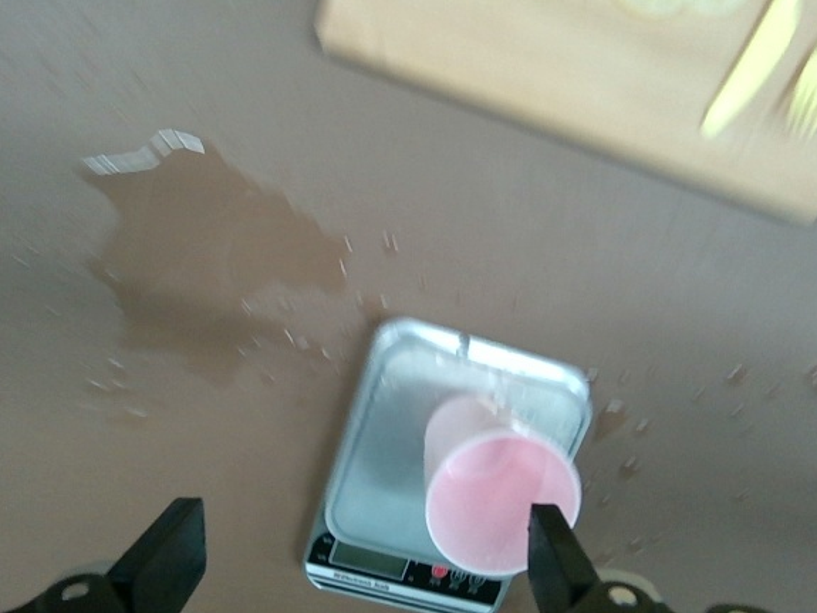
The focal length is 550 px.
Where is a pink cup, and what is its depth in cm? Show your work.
Pixel: (465, 518)
Endpoints: (446, 555), (529, 428)
Size in pixels = √((529 - 446)² + (555 - 428)²) = 152 px
Actual size ≈ 7.3 cm
Depth = focal length · actual size / size in pixels = 550 · 7.3 / 152 = 26.4 cm
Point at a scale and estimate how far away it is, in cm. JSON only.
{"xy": [371, 549], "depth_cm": 36.7}
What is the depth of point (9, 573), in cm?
39.5
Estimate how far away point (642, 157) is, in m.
0.34
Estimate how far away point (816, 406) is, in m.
0.40
